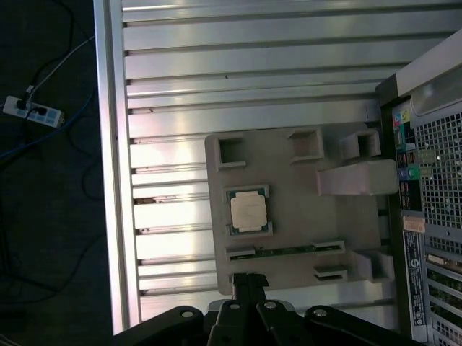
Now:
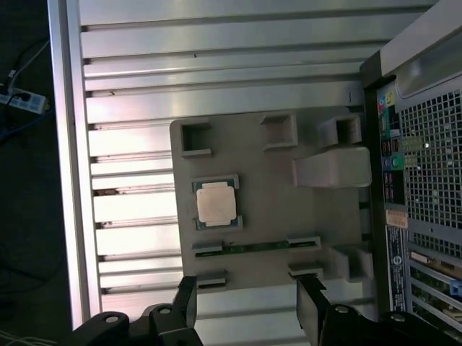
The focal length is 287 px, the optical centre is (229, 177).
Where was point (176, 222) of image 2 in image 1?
[209, 228]
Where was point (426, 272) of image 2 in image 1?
[443, 273]
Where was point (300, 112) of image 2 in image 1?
[324, 127]
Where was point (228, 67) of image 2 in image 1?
[257, 87]
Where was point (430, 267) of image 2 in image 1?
[447, 268]
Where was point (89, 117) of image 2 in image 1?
[130, 132]
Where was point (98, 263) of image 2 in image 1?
[137, 266]
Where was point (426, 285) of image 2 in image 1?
[443, 285]
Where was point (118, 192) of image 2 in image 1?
[155, 201]
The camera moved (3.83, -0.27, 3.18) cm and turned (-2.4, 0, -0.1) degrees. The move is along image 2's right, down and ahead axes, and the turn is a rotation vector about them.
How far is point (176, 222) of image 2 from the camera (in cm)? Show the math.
Same point in image 1: (209, 228)
Lens distortion: small
Without the rotation = (209, 228) rotated by (2.4, 0, 0.1) degrees = (209, 216)
Disparity in x = 209 - 176 = 33 px
Pixels from centre = 209 - 229 = -20 px
Depth = (focal length * move right - pixels from centre * move ahead) / disparity = (287 * 3.83 - (-20) * 3.18) / 33 = (1099.21 - (-63.6)) / 33 = 1162.81 / 33 = 35.2 cm
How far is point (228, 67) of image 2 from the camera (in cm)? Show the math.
Same point in image 1: (257, 87)
Lens distortion: small
Without the rotation = (257, 87) rotated by (2.4, 0, 0.1) degrees = (258, 74)
Disparity in x = 258 - 228 = 30 px
Pixels from centre = 258 - 229 = 29 px
Depth = (focal length * move right - pixels from centre * move ahead) / disparity = (287 * 3.83 - 29 * 3.18) / 30 = (1099.21 - 92.22) / 30 = 1006.99 / 30 = 33.6 cm
